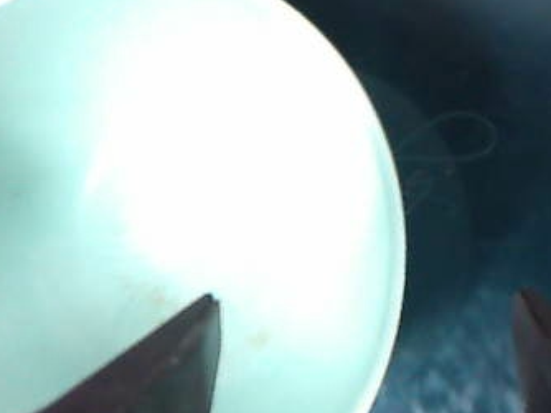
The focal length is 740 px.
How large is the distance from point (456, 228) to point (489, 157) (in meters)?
0.020

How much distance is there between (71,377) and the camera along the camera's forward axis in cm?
19.2

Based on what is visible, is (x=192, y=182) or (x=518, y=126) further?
(x=192, y=182)

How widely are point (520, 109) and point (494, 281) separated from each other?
43 mm

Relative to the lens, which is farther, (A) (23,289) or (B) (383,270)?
(A) (23,289)

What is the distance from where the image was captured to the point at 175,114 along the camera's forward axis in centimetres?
19.8

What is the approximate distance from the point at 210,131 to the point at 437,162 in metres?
0.060

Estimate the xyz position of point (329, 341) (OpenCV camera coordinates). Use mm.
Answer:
(13, 31, 176)

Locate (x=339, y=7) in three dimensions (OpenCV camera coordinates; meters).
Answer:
(0.017, -0.053, 0.196)

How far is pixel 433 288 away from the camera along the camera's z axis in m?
0.186

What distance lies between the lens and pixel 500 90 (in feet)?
0.596

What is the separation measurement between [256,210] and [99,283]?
4.6 centimetres

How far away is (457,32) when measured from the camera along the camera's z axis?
185 millimetres

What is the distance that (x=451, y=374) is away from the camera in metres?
0.184

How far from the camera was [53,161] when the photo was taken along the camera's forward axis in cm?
19.7

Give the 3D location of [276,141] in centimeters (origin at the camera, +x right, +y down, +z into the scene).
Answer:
(0.0, -1.7, 19.3)

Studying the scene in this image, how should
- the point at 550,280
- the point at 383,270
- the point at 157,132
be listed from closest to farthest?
the point at 383,270, the point at 550,280, the point at 157,132

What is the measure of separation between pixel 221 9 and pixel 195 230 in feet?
0.226

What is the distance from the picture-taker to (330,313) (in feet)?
0.597

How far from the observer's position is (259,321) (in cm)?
19.7

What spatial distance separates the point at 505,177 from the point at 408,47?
4.2 cm

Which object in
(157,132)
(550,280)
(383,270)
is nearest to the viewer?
(383,270)

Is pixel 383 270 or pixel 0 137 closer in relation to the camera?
pixel 383 270
